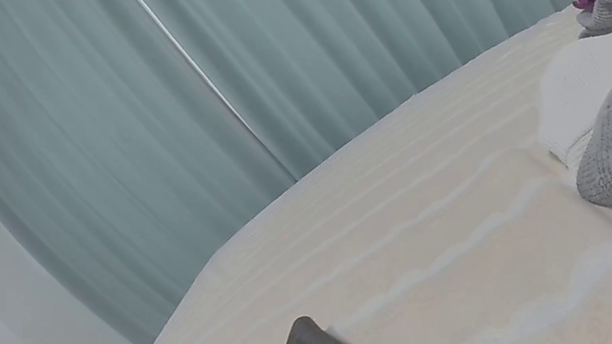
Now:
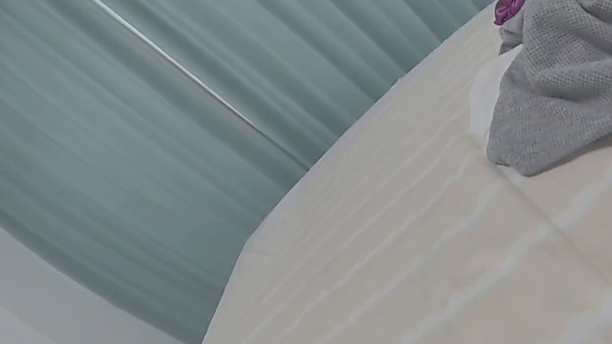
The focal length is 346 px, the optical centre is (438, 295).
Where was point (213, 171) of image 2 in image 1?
[195, 168]
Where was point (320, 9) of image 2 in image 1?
[341, 10]
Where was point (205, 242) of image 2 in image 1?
[175, 244]
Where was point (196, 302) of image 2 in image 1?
[158, 307]
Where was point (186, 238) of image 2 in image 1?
[155, 235]
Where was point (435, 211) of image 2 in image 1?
[465, 274]
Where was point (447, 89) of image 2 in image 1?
[478, 100]
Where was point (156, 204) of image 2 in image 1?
[130, 192]
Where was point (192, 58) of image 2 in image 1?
[195, 40]
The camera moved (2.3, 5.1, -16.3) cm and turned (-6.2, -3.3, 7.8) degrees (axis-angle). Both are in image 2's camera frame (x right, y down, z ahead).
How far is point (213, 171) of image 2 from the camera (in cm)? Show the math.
Same point in image 1: (195, 168)
Lens distortion: too large to triangulate
Depth ≈ 137.7 cm
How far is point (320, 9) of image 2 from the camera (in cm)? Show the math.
Same point in image 1: (341, 10)
Lens distortion: too large to triangulate
Depth ≈ 102.4 cm
